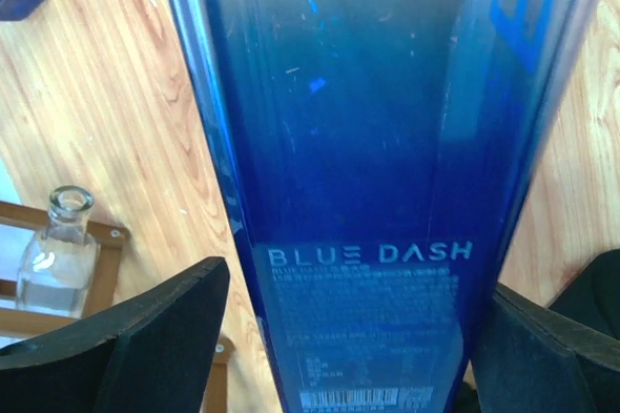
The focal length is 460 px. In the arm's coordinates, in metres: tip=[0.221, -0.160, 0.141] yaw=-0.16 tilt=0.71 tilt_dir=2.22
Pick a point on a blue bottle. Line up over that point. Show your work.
Blue bottle: pixel (380, 65)
Going straight down, the gripper lands at: (470, 171)
Error right in the picture ≈ 0.036 m, ignoring height (the point only appears left of the landing spot because of the viewpoint)
Error up in the picture ≈ 0.071 m
Picture right, in the arm's axes = (cos(yaw), sin(yaw)) = (cos(-0.16), sin(-0.16)) = (0.987, -0.159)
Picture up, in the arm's axes = (-sin(yaw), cos(yaw)) = (0.159, 0.987)
Move = error right × picture right + error up × picture up = 0.036 × (0.987, -0.159) + 0.071 × (0.159, 0.987) = (0.047, 0.064) m
Target = tip + move = (0.221, -0.160) + (0.047, 0.064) = (0.268, -0.096) m
Distance to move = √(0.047² + 0.064²) = 0.079 m
Lined up before moving (within 0.02 m)? 0.079 ≥ 0.02, so no
